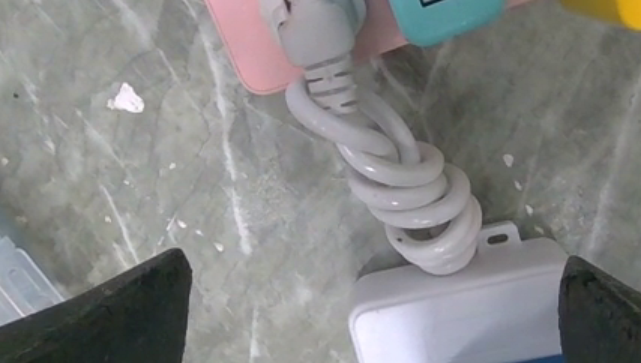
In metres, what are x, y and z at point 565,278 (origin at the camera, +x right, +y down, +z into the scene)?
(0.054, 0.021, 0.137)

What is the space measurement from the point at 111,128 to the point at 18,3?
0.166ft

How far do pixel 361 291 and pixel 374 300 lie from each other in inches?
0.45

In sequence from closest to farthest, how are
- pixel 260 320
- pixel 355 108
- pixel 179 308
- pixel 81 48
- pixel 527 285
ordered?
pixel 179 308 < pixel 355 108 < pixel 527 285 < pixel 81 48 < pixel 260 320

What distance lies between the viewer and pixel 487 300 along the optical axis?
209mm

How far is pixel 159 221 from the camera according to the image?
0.818ft

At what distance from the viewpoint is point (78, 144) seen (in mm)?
245

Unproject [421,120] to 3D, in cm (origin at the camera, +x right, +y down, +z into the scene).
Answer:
(3.6, -2.1, 22.6)

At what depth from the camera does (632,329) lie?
95 mm

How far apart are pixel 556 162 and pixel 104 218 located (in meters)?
0.167

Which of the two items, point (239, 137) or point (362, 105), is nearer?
point (362, 105)

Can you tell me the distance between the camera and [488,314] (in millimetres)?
210

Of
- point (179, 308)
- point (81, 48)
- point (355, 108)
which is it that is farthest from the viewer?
point (81, 48)

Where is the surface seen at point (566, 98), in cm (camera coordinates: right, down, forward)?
(8.6, -2.9, 21.7)

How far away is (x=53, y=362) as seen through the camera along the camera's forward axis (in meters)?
0.095

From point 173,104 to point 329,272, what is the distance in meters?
0.083

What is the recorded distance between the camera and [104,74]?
0.777 feet

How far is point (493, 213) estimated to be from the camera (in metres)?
0.232

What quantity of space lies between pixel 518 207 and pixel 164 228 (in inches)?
5.17

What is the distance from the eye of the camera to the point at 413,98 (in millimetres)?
224

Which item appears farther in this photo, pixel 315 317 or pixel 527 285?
pixel 315 317
